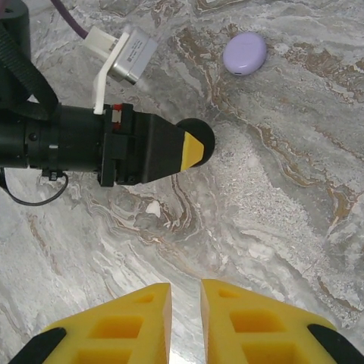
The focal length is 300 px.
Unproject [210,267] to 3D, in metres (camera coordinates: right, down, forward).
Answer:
(0.030, 0.089, 0.307)

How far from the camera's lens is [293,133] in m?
0.303

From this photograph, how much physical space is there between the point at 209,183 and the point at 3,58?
22.2 cm

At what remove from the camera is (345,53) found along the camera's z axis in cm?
29.9

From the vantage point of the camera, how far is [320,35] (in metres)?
0.316

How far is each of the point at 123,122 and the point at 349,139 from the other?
8.24 inches

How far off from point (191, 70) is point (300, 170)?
192mm

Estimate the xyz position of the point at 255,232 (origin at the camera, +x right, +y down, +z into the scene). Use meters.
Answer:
(0.074, 0.050, 0.296)

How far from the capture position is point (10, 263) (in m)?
0.445

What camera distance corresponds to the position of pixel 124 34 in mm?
231

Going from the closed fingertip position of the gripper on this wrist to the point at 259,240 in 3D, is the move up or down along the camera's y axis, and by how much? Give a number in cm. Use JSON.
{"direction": "down", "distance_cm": 2.3}

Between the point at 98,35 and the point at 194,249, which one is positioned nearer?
the point at 98,35

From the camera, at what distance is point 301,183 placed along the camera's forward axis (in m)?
0.288

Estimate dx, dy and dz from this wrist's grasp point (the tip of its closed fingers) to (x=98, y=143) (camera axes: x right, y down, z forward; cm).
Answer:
(-6.7, -6.6, 14.1)

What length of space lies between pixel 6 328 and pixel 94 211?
0.703 ft

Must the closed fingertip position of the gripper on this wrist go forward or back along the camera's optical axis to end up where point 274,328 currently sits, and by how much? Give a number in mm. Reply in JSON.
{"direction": "back", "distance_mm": 25}

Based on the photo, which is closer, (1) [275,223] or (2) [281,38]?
(1) [275,223]

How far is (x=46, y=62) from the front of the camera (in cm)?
53.2

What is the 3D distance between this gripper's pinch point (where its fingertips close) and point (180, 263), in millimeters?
236

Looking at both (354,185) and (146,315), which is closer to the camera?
(146,315)

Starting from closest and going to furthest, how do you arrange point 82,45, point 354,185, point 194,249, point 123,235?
point 354,185, point 194,249, point 123,235, point 82,45

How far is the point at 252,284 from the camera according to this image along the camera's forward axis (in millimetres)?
285

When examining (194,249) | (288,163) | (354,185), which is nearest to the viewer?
(354,185)

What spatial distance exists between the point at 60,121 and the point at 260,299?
202 mm

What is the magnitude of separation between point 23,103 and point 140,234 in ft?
0.654

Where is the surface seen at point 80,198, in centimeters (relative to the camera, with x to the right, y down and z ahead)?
(-14.1, 2.4, 41.2)

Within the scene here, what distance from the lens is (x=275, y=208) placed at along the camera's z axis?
11.53 inches
